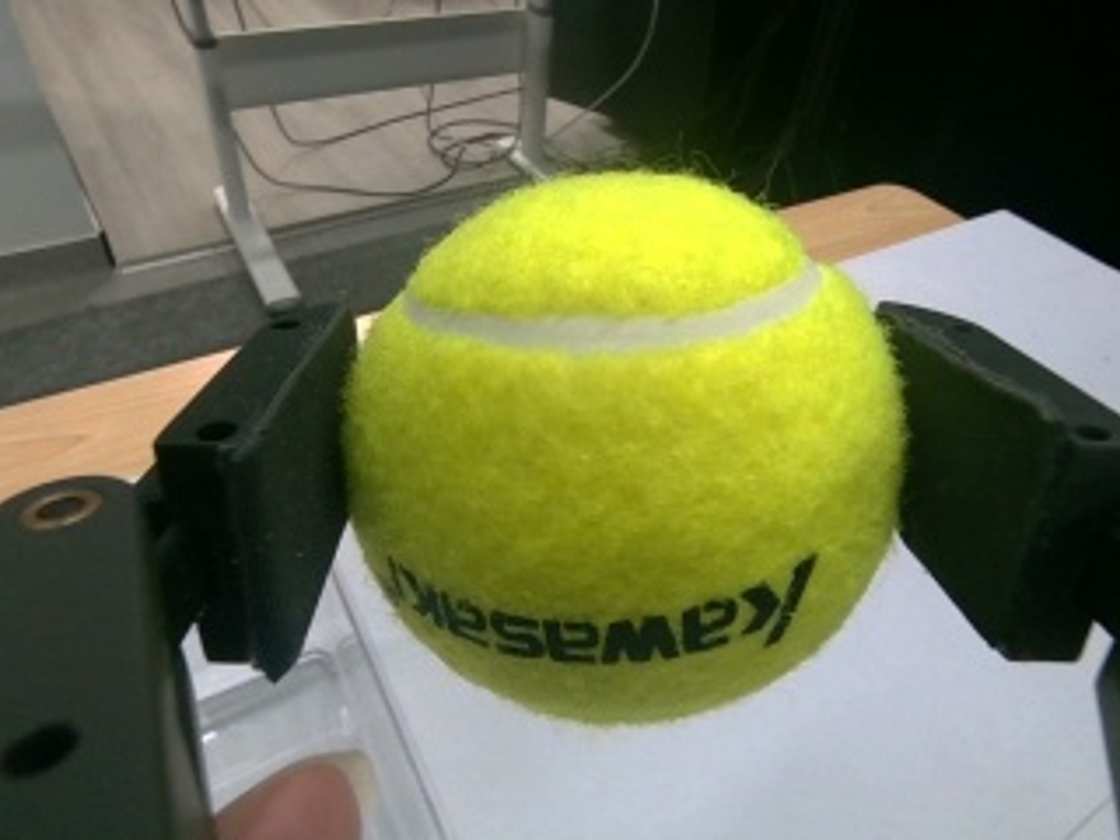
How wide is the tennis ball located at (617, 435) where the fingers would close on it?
It's about 2.8 inches across.

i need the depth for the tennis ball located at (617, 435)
I'd estimate 3.1 inches.

